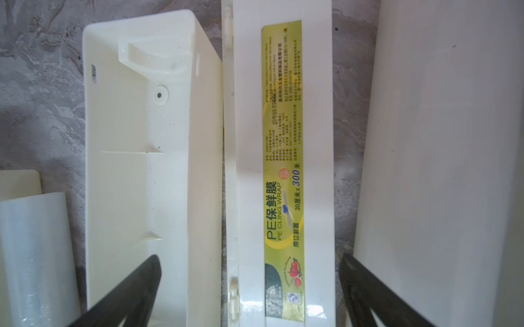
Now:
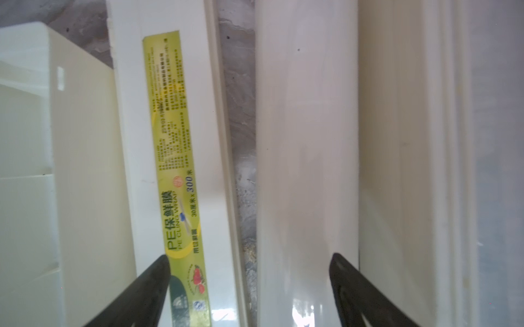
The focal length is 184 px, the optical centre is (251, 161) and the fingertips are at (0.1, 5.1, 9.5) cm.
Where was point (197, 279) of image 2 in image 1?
[294, 272]
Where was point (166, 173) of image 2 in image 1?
[272, 164]
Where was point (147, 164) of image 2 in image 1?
[254, 153]
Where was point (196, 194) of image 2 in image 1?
[301, 188]
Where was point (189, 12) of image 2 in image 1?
[314, 1]
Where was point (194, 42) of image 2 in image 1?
[316, 32]
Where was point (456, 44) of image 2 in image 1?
out of view
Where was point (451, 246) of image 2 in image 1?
out of view
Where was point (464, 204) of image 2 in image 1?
out of view
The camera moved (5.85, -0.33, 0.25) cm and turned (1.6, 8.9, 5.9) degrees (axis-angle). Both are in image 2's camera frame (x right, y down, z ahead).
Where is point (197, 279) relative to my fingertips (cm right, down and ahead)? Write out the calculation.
Match in image 1: (294, 272)
Lens distortion: small
Without the rotation = (294, 272) rotated by (-1.6, -8.9, -5.9) degrees = (276, 272)
Parallax in x = 276 − 197 = 79 px
Pixels from centre = 276 − 251 = 25 px
Depth = (focal length × move right − pixels from centre × move ahead) ÷ parallax = (184 × 5.85 − 25 × 0.25) ÷ 79 = (1076.4 − 6.25) ÷ 79 = 1070.15 ÷ 79 = 13.5 cm
Right of the camera ≈ -4.0 cm
Down from the camera ≈ 8.1 cm
Offset = (right, down, depth) − fingertips = (-4.0, 8.1, 13.5) − (0.1, 5.1, 9.5) = (-4.1, 3.0, 4.0) cm
Is that point where the fingertips would close? no
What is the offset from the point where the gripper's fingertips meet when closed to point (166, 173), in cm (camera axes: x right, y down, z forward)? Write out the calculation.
Match in image 1: (272, 164)
Lens distortion: small
Without the rotation = (272, 164) rotated by (-1.6, -8.9, -5.9) degrees = (244, 168)
Parallax in x = 244 − 166 = 78 px
Pixels from centre = 244 − 251 = -7 px
Depth = (focal length × move right − pixels from centre × move ahead) ÷ parallax = (184 × 5.85 − (-7) × 0.25) ÷ 78 = (1076.4 − (-1.75)) ÷ 78 = 1078.15 ÷ 78 = 13.8 cm
Right of the camera = (x − centre x) × depth ÷ focal length = (166 − 251) × 13.8 ÷ 184 = -6.4 cm
Down from the camera = (y − centre y) × depth ÷ focal length = (173 − 161) × 13.8 ÷ 184 = 0.9 cm
Offset = (right, down, depth) − fingertips = (-6.4, 0.9, 13.8) − (0.1, 5.1, 9.5) = (-6.5, -4.2, 4.3) cm
Is that point where the fingertips would close? no
